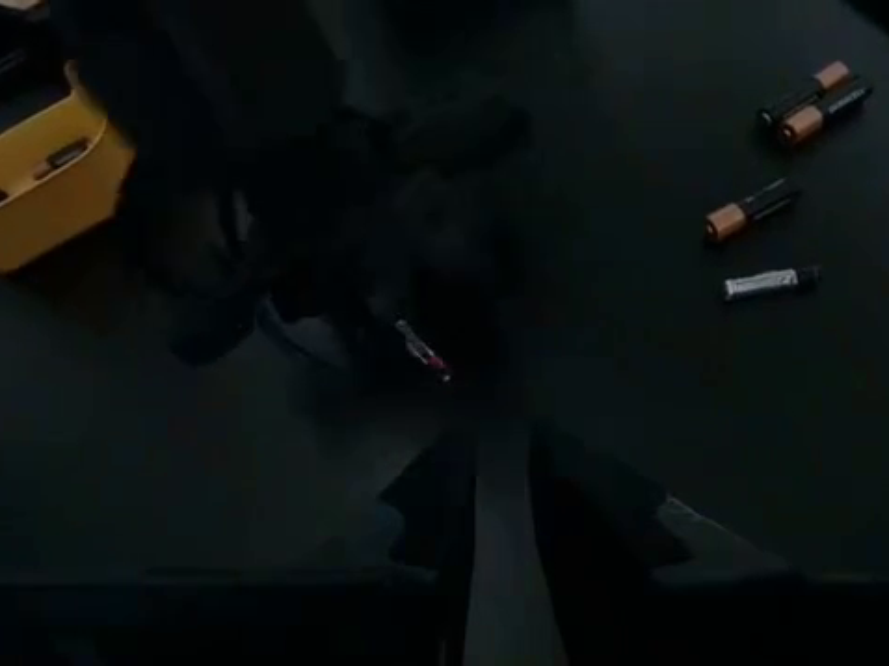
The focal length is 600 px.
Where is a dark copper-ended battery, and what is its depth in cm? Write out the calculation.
Location: (743, 213)
Endpoints: (705, 233), (793, 186)
Size in pixels = √((793 - 705)² + (233 - 186)²) = 100 px
Physical size ≈ 5.0 cm
Distance from the camera = focal length · physical size / size in pixels = 600 · 5.0 / 100 = 30.0 cm
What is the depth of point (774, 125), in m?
0.321
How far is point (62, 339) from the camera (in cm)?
39.8
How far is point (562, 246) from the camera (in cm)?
33.1
